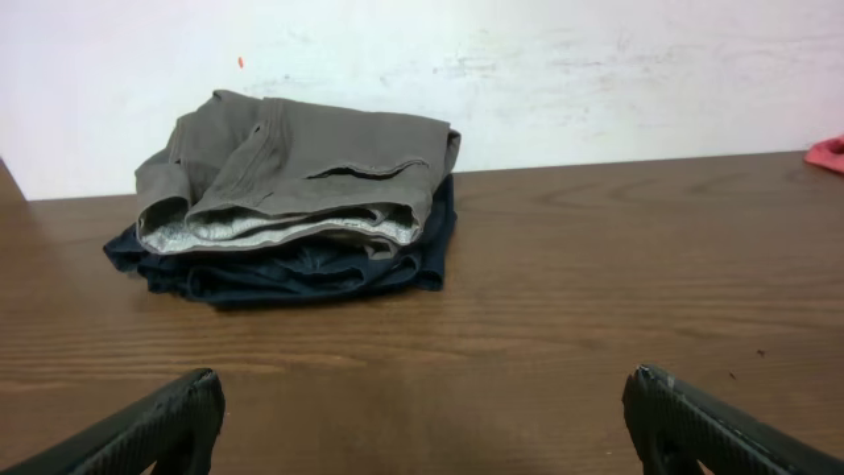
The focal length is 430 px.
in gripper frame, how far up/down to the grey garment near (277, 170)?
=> down: 0.053 meters
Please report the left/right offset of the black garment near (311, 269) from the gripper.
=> left: 0.093 meters
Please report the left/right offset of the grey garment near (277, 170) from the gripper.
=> left: 0.145 meters
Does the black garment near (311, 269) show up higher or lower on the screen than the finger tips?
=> higher
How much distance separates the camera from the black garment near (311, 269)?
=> about 0.349 meters
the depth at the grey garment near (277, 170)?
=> about 0.420 meters
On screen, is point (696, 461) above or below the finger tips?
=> below
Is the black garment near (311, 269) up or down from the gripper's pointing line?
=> down
